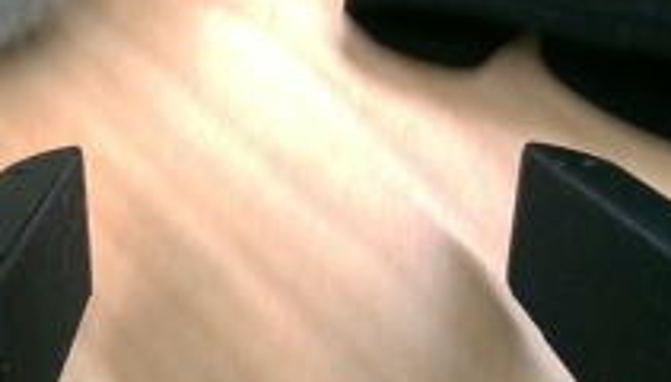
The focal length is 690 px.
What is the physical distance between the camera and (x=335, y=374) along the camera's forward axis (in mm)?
111

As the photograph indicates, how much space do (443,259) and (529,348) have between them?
0.061 feet

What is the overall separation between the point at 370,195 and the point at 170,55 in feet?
0.154

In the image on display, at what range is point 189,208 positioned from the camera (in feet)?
0.390

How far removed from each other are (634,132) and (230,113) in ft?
0.240

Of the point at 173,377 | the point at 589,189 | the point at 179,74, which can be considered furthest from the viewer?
the point at 179,74

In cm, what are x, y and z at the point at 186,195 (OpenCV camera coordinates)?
(-2.6, 0.1, 12.0)

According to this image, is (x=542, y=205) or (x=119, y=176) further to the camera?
(x=119, y=176)

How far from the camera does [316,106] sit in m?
0.129

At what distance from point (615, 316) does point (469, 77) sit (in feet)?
0.214

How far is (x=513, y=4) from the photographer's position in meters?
0.119

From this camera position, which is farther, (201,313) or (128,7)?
(128,7)

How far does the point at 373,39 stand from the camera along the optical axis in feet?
0.444

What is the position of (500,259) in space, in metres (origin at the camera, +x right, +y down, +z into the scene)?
(0.027, 0.011, 0.121)

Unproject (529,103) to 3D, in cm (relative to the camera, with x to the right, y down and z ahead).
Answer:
(3.5, -1.6, 13.3)

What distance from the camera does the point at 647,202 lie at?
8.1 cm

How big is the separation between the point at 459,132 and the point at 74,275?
0.245 feet

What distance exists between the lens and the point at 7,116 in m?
0.122

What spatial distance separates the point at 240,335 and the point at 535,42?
0.079 meters

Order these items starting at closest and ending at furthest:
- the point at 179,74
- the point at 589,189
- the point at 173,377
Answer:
the point at 589,189
the point at 173,377
the point at 179,74

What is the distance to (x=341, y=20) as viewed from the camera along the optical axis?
13.7cm

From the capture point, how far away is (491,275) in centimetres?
12.0

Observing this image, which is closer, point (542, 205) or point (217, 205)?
point (542, 205)
